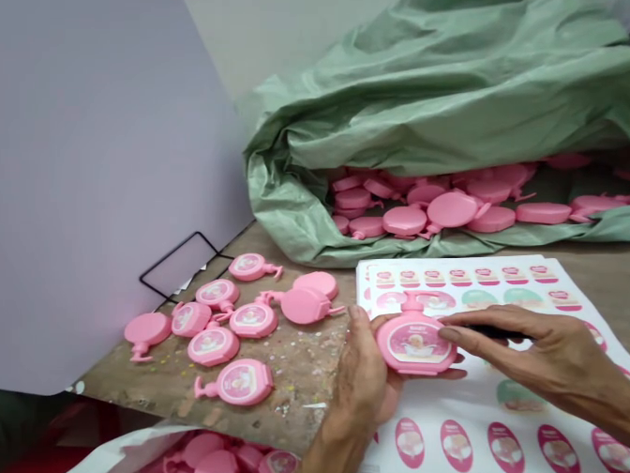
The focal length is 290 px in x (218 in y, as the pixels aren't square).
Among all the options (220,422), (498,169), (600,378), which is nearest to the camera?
(600,378)

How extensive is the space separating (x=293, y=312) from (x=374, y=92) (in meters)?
0.402

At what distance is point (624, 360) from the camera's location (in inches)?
10.67

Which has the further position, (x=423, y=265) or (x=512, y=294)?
(x=423, y=265)

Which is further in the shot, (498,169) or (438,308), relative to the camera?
(498,169)

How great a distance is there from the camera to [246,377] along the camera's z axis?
0.312 m

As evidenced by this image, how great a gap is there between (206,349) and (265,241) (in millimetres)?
292

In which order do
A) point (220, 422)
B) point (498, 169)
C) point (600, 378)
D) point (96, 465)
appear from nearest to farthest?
point (600, 378) → point (220, 422) → point (96, 465) → point (498, 169)

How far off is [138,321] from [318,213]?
14.29 inches

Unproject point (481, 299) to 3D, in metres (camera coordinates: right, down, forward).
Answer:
(0.211, 0.107, 0.362)

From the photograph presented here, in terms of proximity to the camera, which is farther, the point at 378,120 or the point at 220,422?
the point at 378,120

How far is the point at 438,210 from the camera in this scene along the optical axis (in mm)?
458

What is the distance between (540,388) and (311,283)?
296mm

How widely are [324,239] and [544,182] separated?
0.436 m

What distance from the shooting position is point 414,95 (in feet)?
1.467

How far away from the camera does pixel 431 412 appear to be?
25.4cm

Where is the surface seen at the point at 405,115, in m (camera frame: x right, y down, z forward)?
(0.111, -0.191, 0.402)

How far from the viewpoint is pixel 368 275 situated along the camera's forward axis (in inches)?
16.71

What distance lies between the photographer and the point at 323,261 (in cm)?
46.0

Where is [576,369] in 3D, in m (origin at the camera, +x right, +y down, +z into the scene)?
(0.163, 0.110, 0.169)

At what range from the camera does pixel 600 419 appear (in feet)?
0.517

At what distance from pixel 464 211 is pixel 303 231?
0.238m

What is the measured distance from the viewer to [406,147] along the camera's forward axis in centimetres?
45.2
